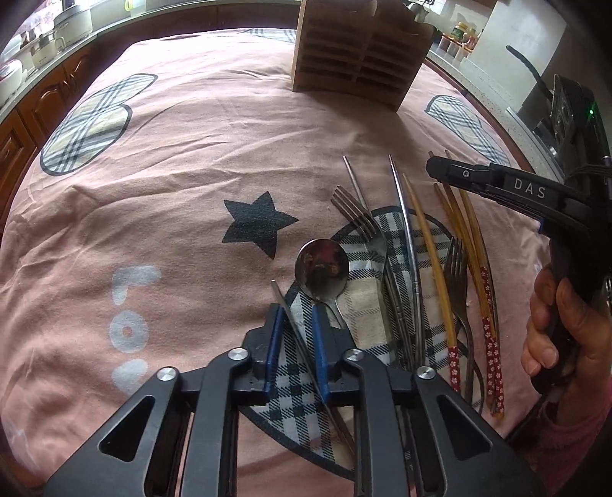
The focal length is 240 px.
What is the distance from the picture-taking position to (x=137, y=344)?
0.103 metres

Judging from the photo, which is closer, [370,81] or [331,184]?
[331,184]

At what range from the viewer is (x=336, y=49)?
18.1 cm

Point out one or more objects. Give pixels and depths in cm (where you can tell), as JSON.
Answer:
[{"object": "spoon", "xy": [323, 267], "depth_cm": 13.2}, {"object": "metal chopstick", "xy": [285, 301]}, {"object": "pink cloth", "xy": [172, 190], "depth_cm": 14.2}, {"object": "black star", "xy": [256, 226], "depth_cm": 14.3}]

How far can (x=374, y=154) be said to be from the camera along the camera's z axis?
0.193m

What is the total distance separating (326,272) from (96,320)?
0.147 meters

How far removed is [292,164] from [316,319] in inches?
4.56

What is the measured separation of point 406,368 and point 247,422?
98 mm

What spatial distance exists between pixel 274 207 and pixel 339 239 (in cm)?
4.7

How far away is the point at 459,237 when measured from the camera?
0.546 feet

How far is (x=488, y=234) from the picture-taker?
0.586ft

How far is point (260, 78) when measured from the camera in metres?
0.232

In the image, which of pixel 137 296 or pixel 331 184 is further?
pixel 331 184

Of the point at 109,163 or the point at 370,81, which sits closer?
the point at 109,163

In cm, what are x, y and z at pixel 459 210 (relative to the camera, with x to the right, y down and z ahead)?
(15.0, -3.6, 17.4)

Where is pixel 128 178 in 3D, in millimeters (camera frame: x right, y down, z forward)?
(-126, -55, 141)

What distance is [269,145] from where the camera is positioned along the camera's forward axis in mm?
176

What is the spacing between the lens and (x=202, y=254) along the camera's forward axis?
13.0 centimetres
